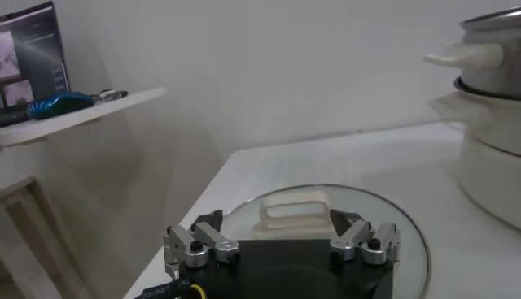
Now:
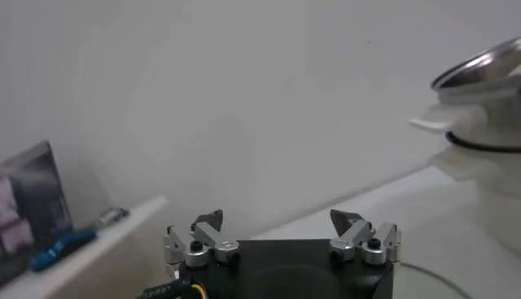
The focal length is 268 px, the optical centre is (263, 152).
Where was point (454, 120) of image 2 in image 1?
[469, 55]
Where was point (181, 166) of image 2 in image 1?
[187, 63]
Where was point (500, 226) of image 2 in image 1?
[468, 175]
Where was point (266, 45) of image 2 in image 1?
out of view
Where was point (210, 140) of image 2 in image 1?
[220, 43]
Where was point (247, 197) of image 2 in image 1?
[245, 109]
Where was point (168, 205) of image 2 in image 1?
[167, 99]
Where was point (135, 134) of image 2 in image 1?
[145, 17]
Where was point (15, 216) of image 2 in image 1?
[17, 71]
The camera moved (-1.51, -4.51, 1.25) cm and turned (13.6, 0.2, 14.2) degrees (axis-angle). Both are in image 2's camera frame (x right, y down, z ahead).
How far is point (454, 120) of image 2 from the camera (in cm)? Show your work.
In image 1: (469, 55)
Lens distortion: small
Without the rotation = (469, 55) rotated by (-13.6, -0.2, -14.2) degrees = (432, 79)
Shift in y = 79 − 120 = -41 px
Pixels from centre = 79 − 152 = -73 px
Depth = (focal length × move down − pixels from centre × move ahead) ÷ shift = (268 × (-4.51) − (-73) × 1.25) ÷ (-41) = (-1208.68 − (-91.25)) ÷ (-41) = -1117.43 ÷ (-41) = 27.3 cm
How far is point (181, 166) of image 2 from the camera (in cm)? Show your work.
In image 1: (187, 63)
Lens distortion: small
Without the rotation = (187, 63) rotated by (-13.6, -0.2, -14.2) degrees = (178, 149)
Shift in y = 149 − 166 = -17 px
Pixels from centre = 149 − 152 = -3 px
Depth = (focal length × move down − pixels from centre × move ahead) ÷ shift = (268 × (-4.51) − (-3) × 1.25) ÷ (-17) = (-1208.68 − (-3.75)) ÷ (-17) = -1204.93 ÷ (-17) = 70.9 cm
